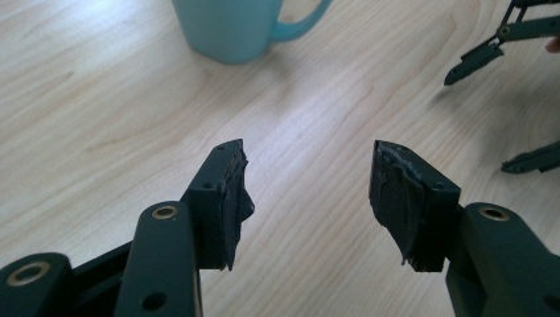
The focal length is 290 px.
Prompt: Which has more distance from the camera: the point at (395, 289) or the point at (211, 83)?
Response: It's the point at (211, 83).

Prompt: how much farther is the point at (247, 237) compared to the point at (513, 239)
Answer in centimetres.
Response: About 11.7 centimetres further away.

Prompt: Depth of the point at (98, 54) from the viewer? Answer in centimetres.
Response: Roughly 20.9 centimetres.

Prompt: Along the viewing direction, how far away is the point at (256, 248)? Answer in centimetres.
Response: 17.7 centimetres from the camera.

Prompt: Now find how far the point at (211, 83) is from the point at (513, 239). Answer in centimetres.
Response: The distance is about 19.8 centimetres.

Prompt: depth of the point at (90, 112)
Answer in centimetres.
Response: Estimated at 19.2 centimetres.

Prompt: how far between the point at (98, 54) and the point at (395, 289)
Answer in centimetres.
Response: The distance is about 26.3 centimetres.

